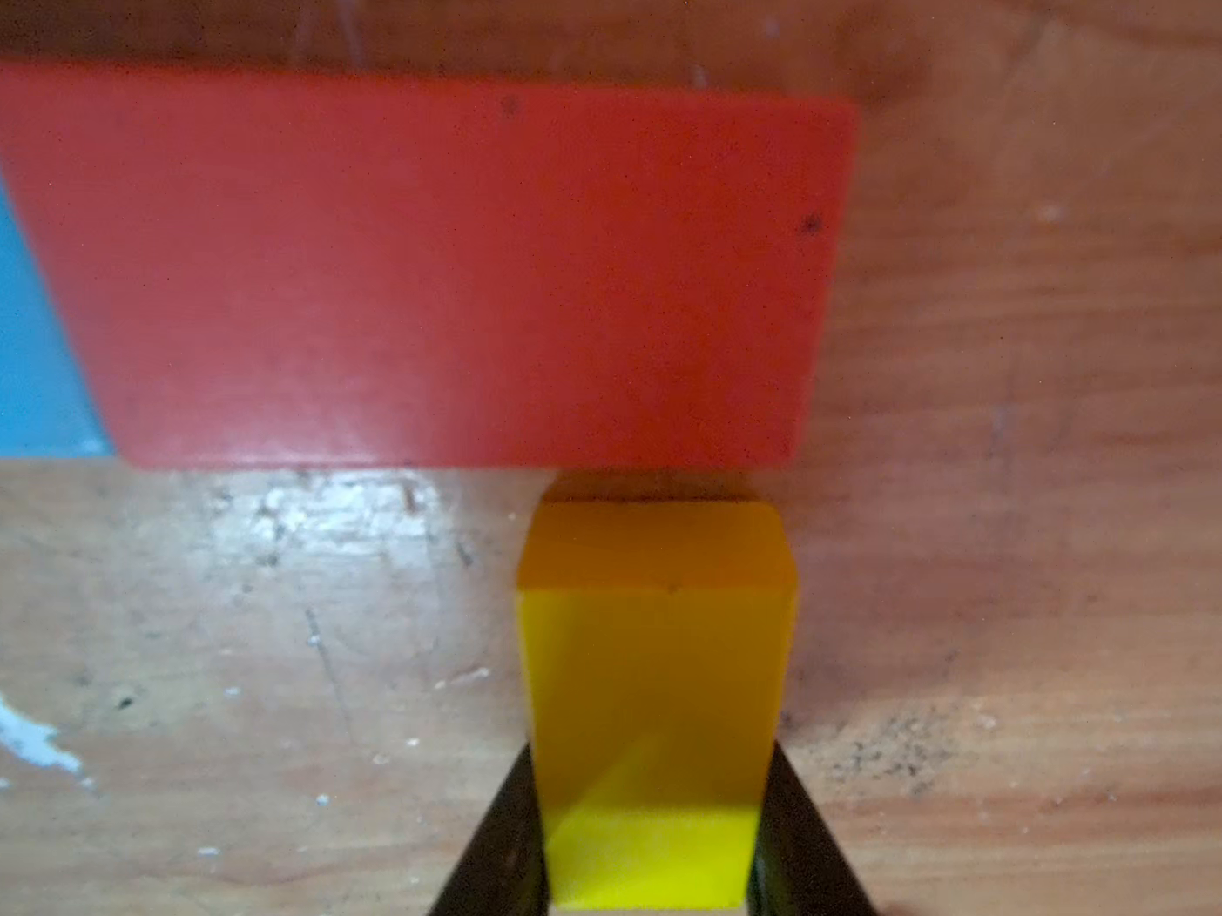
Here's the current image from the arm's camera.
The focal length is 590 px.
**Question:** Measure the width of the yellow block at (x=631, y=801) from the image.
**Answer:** 2.9cm.

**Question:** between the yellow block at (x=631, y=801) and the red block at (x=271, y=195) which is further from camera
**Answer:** The yellow block.

